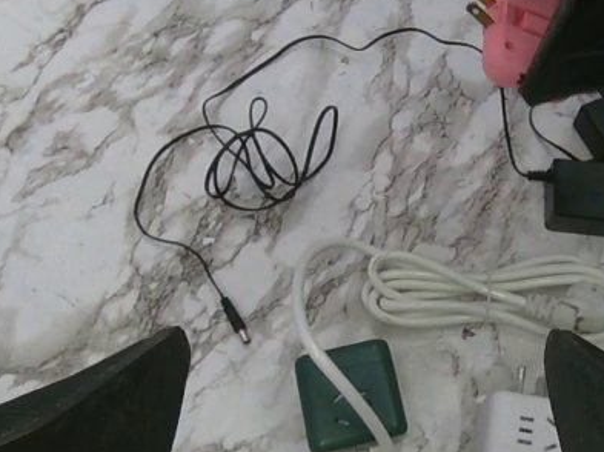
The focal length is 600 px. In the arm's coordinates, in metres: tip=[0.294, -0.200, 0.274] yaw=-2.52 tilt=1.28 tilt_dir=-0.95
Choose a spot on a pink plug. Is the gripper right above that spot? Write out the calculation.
Pink plug: pixel (521, 5)
Where the gripper would land: (378, 444)
Gap right in the image: about 0.074 m
Gap up in the image: about 0.205 m
Image right, in the arm's axes = (cos(yaw), sin(yaw)) = (cos(-2.52), sin(-2.52)) = (-0.813, -0.582)
Image up, in the arm's axes = (-sin(yaw), cos(yaw)) = (0.582, -0.813)
Move = gap right * image right + gap up * image up = 0.074 * (-0.813, -0.582) + 0.205 * (0.582, -0.813) = (0.059, -0.210) m
Target = tip + move = (0.294, -0.200) + (0.059, -0.210) = (0.353, -0.410) m
Distance to move = sqrt(0.059^2 + (-0.210)^2) = 0.218 m
Lined up (within 0.02 m)? 0.218 >= 0.02, so no
